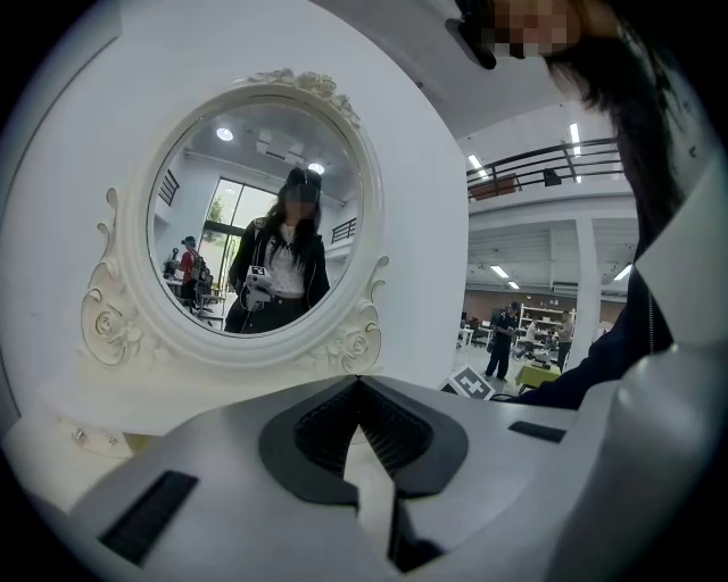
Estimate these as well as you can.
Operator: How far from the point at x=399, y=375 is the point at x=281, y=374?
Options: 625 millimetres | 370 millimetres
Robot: 370 millimetres
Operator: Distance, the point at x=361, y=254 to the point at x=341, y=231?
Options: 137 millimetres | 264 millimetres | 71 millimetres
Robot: 71 millimetres
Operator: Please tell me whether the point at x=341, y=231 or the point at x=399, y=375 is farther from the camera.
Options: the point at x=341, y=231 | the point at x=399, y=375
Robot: the point at x=399, y=375
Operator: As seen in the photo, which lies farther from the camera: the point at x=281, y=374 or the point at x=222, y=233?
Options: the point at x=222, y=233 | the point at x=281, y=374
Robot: the point at x=281, y=374
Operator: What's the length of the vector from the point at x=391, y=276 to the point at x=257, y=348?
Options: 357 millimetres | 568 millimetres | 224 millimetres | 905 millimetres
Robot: 357 millimetres
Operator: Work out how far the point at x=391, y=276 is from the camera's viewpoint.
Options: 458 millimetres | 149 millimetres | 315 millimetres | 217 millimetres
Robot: 458 millimetres
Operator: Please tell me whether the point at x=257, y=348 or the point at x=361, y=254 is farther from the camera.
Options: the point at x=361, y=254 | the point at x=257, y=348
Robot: the point at x=361, y=254
